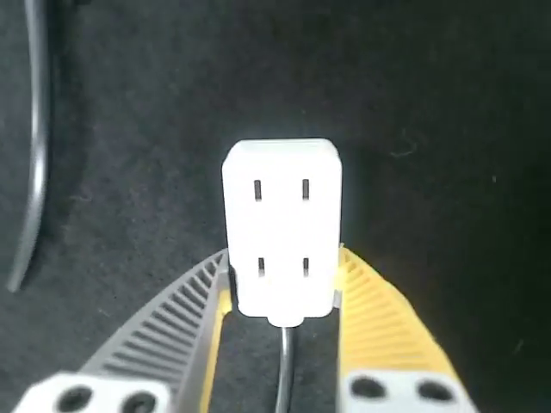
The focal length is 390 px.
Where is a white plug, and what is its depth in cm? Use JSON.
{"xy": [281, 182], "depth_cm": 9.6}
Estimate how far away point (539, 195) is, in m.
0.114
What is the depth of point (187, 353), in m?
0.083
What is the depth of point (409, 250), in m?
0.122
